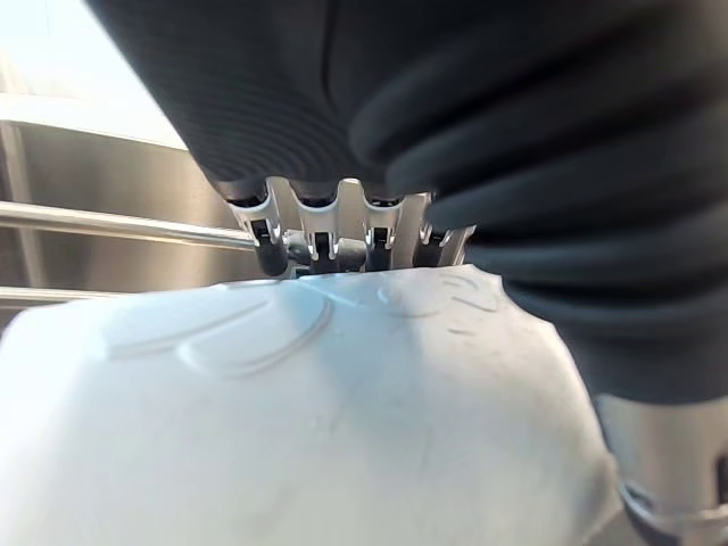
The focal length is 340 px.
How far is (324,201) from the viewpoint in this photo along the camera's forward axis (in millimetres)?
107

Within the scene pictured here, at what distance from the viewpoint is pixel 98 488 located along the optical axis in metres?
0.06

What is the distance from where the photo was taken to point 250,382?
76mm

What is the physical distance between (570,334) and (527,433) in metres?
0.03

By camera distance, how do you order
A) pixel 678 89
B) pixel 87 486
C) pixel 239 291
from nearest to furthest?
1. pixel 678 89
2. pixel 87 486
3. pixel 239 291

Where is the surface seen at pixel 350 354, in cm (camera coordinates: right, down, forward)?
(-0.6, 1.7, 8.4)

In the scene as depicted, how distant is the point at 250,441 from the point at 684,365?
7.9 cm

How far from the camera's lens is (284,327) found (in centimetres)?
8.6

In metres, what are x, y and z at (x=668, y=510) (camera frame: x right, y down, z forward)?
(0.060, 0.047, 0.071)

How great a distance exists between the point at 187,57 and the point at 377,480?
77mm

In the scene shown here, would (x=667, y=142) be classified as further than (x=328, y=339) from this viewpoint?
No

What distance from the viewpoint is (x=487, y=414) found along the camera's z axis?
78 mm

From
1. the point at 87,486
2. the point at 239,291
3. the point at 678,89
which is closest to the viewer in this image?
the point at 678,89

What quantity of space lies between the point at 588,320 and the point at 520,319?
4.0 cm

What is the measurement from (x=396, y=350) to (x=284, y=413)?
0.098 feet

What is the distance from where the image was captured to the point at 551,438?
76mm

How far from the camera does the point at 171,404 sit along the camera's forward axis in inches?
2.85

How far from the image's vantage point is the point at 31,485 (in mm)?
63

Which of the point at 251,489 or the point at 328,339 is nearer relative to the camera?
the point at 251,489

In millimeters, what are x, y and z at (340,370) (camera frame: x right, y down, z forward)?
(-8, 20, 81)

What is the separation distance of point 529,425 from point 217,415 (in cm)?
6.8

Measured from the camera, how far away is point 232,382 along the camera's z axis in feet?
0.25

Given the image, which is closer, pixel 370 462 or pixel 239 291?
pixel 370 462
